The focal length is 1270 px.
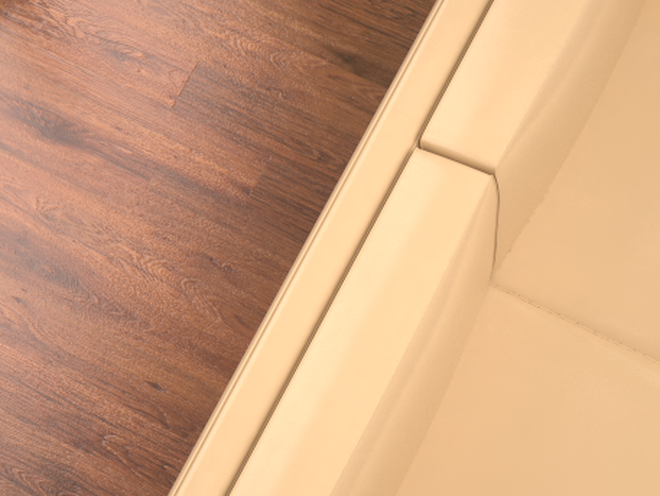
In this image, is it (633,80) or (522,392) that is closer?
(522,392)

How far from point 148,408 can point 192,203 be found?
1.49ft

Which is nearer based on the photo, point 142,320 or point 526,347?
point 526,347

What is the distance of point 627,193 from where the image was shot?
234 centimetres

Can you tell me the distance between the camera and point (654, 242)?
231cm

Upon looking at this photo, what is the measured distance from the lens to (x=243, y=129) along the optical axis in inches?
110

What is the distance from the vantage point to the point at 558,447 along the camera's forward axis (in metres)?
2.19

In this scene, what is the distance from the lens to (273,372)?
1818 mm

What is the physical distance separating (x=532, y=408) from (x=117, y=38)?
1260 millimetres

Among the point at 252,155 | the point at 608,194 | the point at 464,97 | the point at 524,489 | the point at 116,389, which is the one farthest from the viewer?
the point at 252,155

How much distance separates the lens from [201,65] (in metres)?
2.83

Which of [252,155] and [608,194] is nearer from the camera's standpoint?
[608,194]

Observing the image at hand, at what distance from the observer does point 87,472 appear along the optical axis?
255cm

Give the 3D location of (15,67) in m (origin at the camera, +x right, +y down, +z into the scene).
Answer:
(-0.69, -0.40, 2.81)

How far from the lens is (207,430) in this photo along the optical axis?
1.80m

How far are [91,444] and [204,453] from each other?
2.80 ft

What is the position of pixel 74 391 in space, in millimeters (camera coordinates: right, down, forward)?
(-529, 295, 2596)

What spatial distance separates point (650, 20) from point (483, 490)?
92 centimetres

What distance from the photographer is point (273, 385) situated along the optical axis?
1.81 m

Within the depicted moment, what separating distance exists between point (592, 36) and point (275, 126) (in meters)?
0.94

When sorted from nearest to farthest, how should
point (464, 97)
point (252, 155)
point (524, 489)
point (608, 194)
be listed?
point (464, 97), point (524, 489), point (608, 194), point (252, 155)

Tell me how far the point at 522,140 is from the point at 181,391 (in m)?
1.00

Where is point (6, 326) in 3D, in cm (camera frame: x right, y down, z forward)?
(-68, 16, 263)
